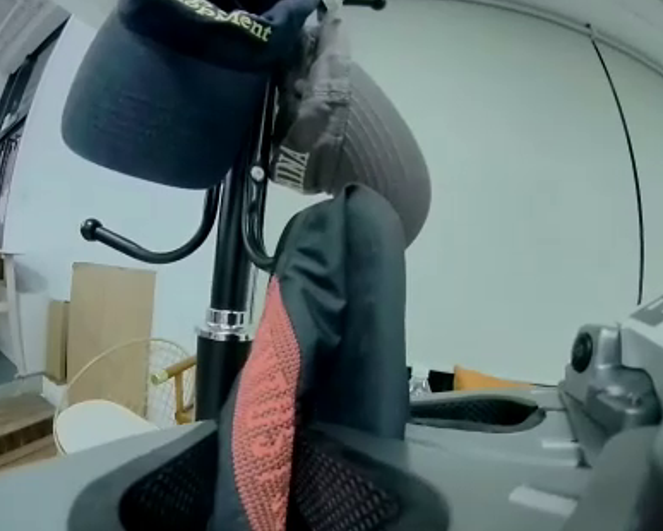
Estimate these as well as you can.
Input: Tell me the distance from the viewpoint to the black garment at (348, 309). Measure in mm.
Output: 102
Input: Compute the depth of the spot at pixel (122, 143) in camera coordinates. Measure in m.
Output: 0.101
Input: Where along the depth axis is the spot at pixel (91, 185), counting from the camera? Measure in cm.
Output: 96.4
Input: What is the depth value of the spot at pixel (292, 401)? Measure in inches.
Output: 3.1
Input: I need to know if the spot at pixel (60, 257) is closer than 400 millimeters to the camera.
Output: no
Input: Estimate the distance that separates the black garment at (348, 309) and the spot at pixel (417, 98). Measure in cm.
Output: 123.8
